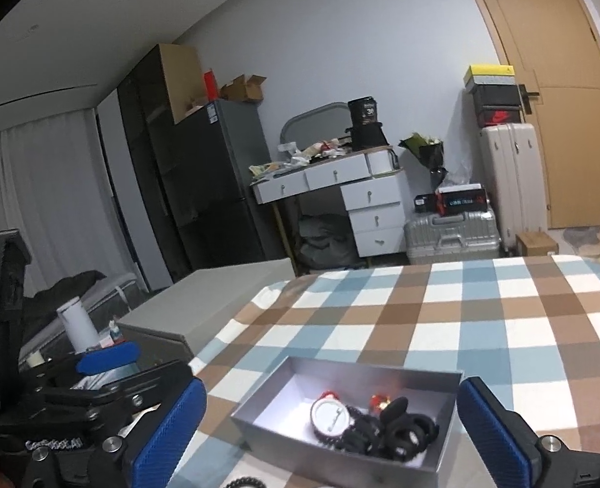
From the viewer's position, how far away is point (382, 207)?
169.8cm

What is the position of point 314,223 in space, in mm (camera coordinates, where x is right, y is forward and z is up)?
(101, 2148, 145)

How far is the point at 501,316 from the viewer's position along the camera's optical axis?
0.334 m

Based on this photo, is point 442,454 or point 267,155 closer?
point 442,454

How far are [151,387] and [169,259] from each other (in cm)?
294.4

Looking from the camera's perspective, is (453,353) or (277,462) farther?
(453,353)

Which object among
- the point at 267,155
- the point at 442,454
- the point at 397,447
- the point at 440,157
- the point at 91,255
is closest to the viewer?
the point at 442,454

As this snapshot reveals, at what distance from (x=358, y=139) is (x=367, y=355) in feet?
5.137

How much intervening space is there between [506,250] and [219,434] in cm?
160.4

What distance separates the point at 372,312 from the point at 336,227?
5.389 ft

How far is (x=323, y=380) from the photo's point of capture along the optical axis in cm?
28.1

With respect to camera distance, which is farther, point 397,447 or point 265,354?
point 265,354

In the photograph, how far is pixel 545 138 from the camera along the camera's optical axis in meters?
1.430

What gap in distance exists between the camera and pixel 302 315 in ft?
1.748

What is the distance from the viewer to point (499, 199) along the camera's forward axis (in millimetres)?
1305

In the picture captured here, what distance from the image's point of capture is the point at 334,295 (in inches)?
22.82

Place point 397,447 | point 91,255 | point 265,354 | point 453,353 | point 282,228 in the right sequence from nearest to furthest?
point 397,447
point 453,353
point 265,354
point 282,228
point 91,255

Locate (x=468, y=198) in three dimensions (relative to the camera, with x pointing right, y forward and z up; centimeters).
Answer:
(77.3, 124.4, 23.9)

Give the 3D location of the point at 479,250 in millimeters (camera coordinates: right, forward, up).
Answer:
(845, 1254, -7)

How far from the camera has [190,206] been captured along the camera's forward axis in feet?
7.974

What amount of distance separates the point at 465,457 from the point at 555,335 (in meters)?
0.206

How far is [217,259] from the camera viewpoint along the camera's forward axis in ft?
7.921

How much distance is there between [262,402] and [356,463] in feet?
0.419
